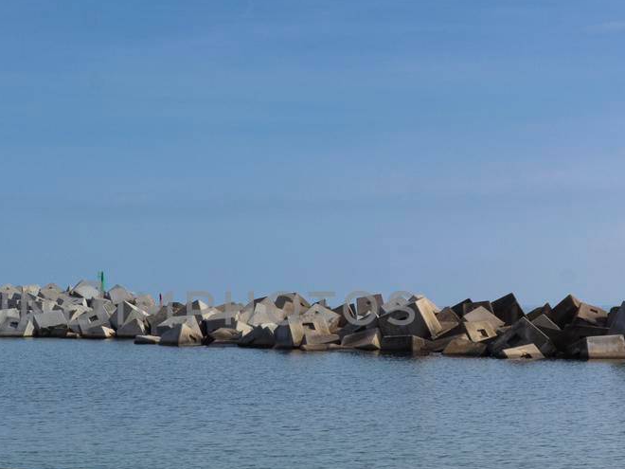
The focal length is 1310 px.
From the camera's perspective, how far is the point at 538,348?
5531 cm

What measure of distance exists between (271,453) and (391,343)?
38.0 m

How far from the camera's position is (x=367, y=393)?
37141mm

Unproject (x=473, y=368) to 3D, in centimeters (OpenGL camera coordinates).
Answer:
(604, -508, -5019)

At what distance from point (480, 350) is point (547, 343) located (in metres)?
2.99

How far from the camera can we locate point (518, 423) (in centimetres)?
2796

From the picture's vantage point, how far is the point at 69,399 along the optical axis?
1353 inches

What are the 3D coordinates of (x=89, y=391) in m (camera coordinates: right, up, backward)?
(-6.46, -4.56, -37.47)

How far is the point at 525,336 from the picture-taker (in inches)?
2178

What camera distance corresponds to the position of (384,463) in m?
20.5

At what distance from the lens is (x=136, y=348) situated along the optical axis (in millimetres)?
71807

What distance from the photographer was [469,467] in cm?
2023

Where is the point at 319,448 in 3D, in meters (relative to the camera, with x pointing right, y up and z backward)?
(0.12, -3.72, -22.68)

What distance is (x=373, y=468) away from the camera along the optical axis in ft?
65.1
